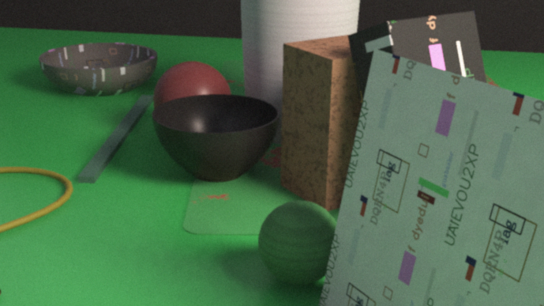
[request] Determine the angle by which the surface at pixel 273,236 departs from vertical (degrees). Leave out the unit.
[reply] 28
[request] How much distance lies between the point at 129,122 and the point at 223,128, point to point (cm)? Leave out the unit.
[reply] 9.6
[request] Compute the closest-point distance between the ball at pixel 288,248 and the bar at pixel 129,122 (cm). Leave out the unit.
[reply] 14.8
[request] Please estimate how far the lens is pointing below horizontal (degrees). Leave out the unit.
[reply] 21
